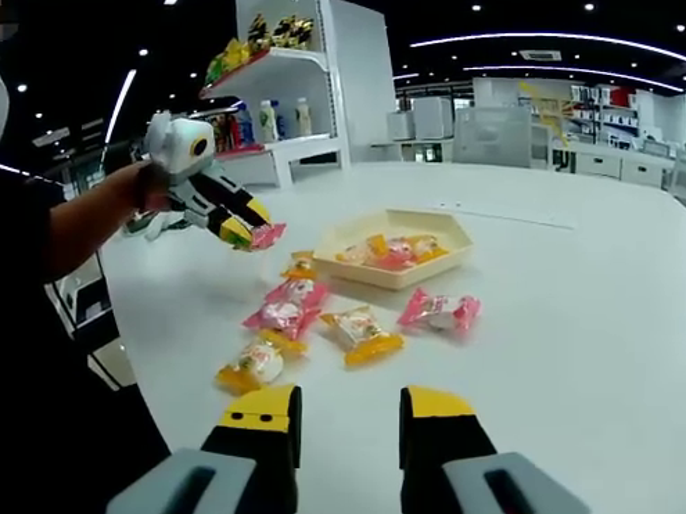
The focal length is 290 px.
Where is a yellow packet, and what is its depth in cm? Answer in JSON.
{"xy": [257, 365], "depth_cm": 20.7}
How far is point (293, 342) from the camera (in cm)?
24.4
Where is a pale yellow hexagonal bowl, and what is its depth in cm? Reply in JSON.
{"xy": [388, 222], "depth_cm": 48.3}
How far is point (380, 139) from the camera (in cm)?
316.7
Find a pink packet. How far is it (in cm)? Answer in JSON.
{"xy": [441, 312], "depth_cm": 24.1}
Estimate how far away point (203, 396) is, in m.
0.20
